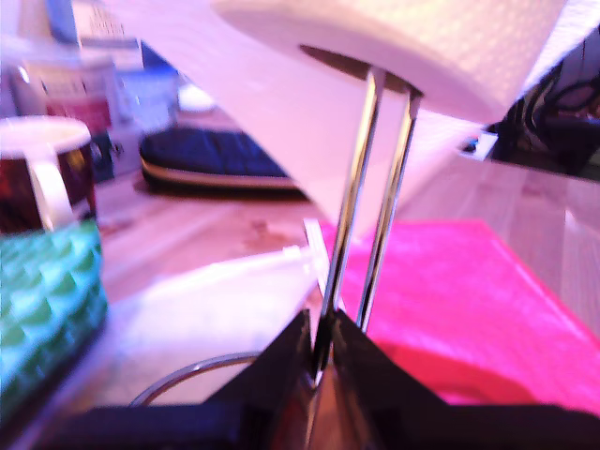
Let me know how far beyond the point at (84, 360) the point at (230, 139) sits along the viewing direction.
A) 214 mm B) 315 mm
A

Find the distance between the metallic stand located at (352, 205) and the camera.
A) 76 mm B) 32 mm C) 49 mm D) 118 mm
D

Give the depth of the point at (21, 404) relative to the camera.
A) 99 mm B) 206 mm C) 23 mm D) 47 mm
B

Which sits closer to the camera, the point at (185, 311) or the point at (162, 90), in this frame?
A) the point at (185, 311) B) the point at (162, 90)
A

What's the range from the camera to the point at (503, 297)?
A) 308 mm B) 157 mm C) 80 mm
A

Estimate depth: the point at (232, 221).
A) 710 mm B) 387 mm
B

